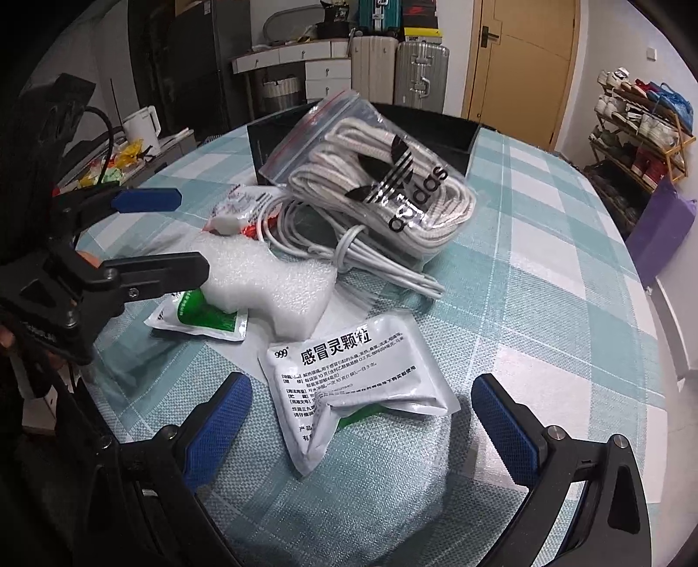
**Question:** What distance is the spot at pixel (436, 213) from the camera at? Answer in metres. Reply in plain English.
**Answer:** About 0.133m from the camera.

**Question:** I'd like the distance from the camera to the spot at pixel (378, 401). Answer in metres. Reply in plain English.
**Answer:** The depth is 0.101m.

**Question:** Straight-line distance, the spot at pixel (228, 281) to the spot at pixel (378, 401)? Answer in metres. Reply in plain English.
**Answer:** Roughly 0.093m.

**Question:** Could you tell me how far apart the spot at pixel (403, 328) and the spot at pixel (278, 174) really are? Answer in metres. Reply in plain English.
**Answer:** Best guess: 0.115m.

